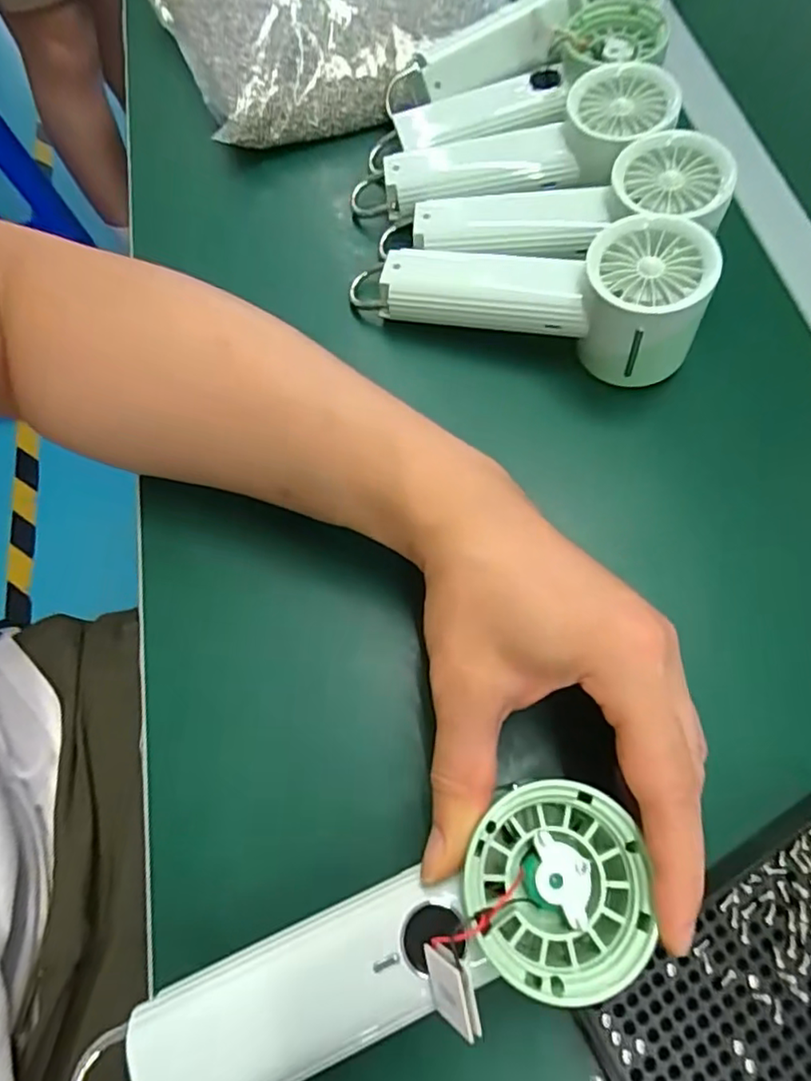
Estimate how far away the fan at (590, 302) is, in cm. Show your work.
Opposite edges: (361, 275), (681, 365)
Actual span: about 18.0 cm
Span in the image = sqrt((681 - 361)^2 + (365 - 275)^2) = 332 px
Focal length: about 590 px
Distance from the camera = focal length * actual span / span in the image = 590 * 18.0 / 332 = 32.0 cm
